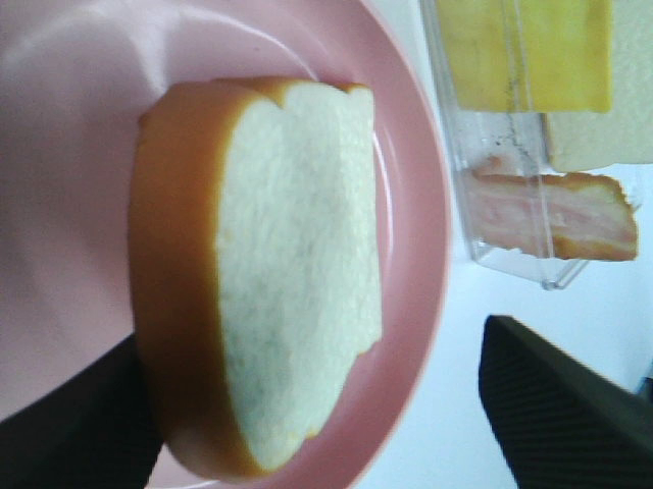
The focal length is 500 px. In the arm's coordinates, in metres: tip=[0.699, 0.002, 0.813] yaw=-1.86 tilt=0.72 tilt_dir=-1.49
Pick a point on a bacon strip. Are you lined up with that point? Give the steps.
Bacon strip: pixel (593, 226)
Where the gripper would land if lowered straight down: (184, 288)
Gap right in the image ~ 0.168 m
Gap up in the image ~ 0.018 m
Image right, in the arm's axes = (cos(yaw), sin(yaw)) = (cos(-1.86), sin(-1.86)) = (-0.285, -0.958)
Image up, in the arm's axes = (-sin(yaw), cos(yaw)) = (0.958, -0.285)
Move = gap right * image right + gap up * image up = 0.168 * (-0.285, -0.958) + 0.018 * (0.958, -0.285) = (-0.031, -0.166) m
Goal = tip + move = (0.699, 0.002) + (-0.031, -0.166) = (0.668, -0.164) m
Distance to move = sqrt((-0.031)**2 + (-0.166)**2) = 0.169 m
Lined up (within 0.02 m)? 0.169 >= 0.02, so no
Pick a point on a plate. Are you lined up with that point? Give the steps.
Plate: pixel (85, 63)
Where the gripper would land if lowered straight down: (184, 288)
Gap right in the image ~ -0.029 m
Gap up in the image ~ 0.073 m
Image right, in the arm's axes = (cos(yaw), sin(yaw)) = (cos(-1.86), sin(-1.86)) = (-0.285, -0.958)
Image up, in the arm's axes = (-sin(yaw), cos(yaw)) = (0.958, -0.285)
Move = gap right * image right + gap up * image up = -0.029 * (-0.285, -0.958) + 0.073 * (0.958, -0.285) = (0.078, 0.007) m
Goal = tip + move = (0.699, 0.002) + (0.078, 0.007) = (0.777, 0.009) m
Distance to move = sqrt(0.078**2 + 0.007**2) = 0.078 m
Lined up (within 0.02 m)? 0.078 >= 0.02, so no
